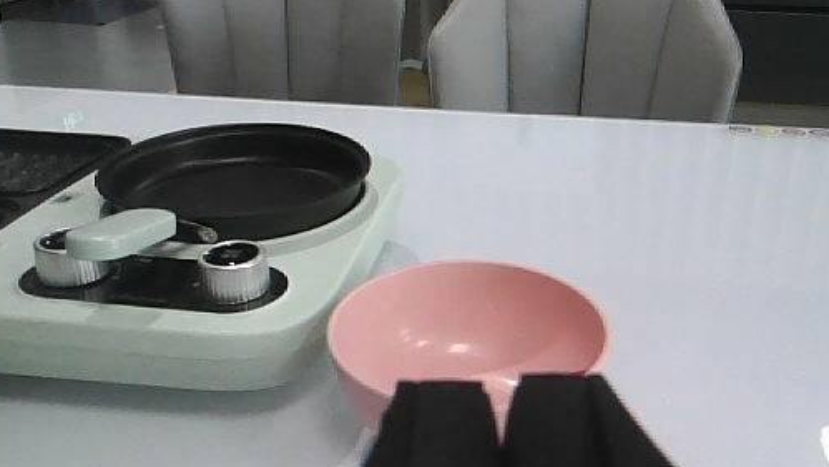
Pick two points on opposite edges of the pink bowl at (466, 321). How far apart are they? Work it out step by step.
True span ≈ 12.9 cm
Edges: (332, 350), (607, 332)
Apparent span = √((607 - 332)² + (350 - 332)²) = 276 px
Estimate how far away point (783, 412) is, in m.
0.43
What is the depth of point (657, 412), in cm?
42.7
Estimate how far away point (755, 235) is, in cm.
63.4
